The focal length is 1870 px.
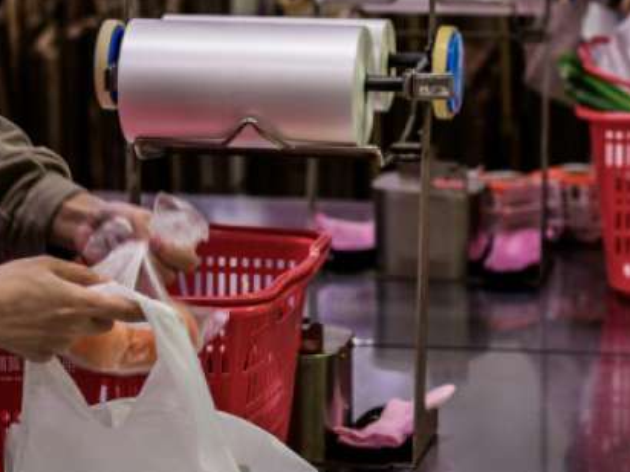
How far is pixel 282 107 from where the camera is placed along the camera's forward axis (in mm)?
2100

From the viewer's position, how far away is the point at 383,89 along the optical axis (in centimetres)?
213

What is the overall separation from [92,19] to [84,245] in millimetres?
3769

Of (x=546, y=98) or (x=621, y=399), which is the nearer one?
(x=621, y=399)

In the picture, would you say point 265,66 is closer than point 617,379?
Yes

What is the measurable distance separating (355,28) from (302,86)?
103 millimetres

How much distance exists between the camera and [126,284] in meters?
1.76

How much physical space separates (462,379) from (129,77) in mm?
798

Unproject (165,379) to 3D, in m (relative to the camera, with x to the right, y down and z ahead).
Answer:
(-0.13, 0.12, 1.63)

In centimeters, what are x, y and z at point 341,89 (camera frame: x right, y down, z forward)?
(3, -16, 207)

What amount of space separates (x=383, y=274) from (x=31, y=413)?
5.50 ft

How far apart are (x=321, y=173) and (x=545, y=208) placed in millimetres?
2372

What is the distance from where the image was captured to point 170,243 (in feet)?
6.07

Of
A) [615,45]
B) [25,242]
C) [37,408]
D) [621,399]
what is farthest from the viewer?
[615,45]

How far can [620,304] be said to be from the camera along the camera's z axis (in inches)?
122

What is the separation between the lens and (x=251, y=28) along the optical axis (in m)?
2.15

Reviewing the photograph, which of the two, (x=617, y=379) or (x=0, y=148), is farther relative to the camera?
(x=617, y=379)

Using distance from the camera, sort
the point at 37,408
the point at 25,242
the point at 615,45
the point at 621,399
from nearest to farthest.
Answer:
1. the point at 37,408
2. the point at 25,242
3. the point at 621,399
4. the point at 615,45

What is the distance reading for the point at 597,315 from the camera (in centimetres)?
304

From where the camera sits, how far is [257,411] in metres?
2.06

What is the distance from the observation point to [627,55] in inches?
125

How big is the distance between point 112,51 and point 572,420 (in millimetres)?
797

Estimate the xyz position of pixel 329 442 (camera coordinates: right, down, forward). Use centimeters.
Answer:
(2, 26, 234)
